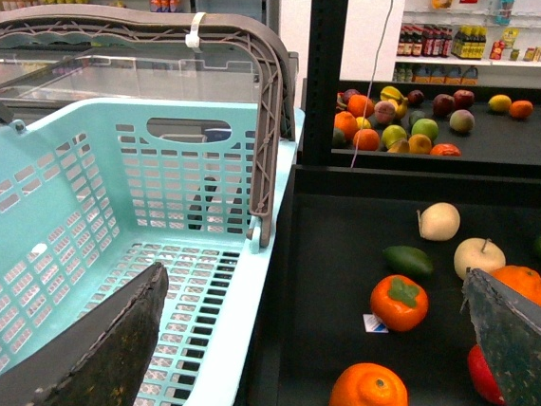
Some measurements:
- Need depth of the persimmon near (399, 302) from the camera. Reply in plain English.
- Somewhere near 57.1 cm.
- What's the z-distance of the pale-green basket near (119, 213) from the camera? Reply in plain English.
- I'd say 52.0 cm.
- Depth reading at pixel (80, 362)? Reply in plain English.
- 6.5 cm, roughly.
- How far back from the lens is pixel (121, 142)? Reply in plain English.
- The depth is 47.5 cm.
- Judging from the image, how far is the persimmon near (399, 302) from the pale-green basket near (119, 213)? Reply in plain English.
- About 42.7 cm, straight-line.
- Which sits in front relative to the camera, pixel (10, 237) or pixel (174, 235)? Reply in plain English.
- It looks like pixel (10, 237) is nearer.
- How far is pixel (10, 237) to pixel (121, 142)? Reply in plain English.
- Straight line: 16.9 cm.
- Estimate the distance that separates pixel (80, 362) and pixel (224, 384). Reply in plain English.
- It comes to 10.4 cm.
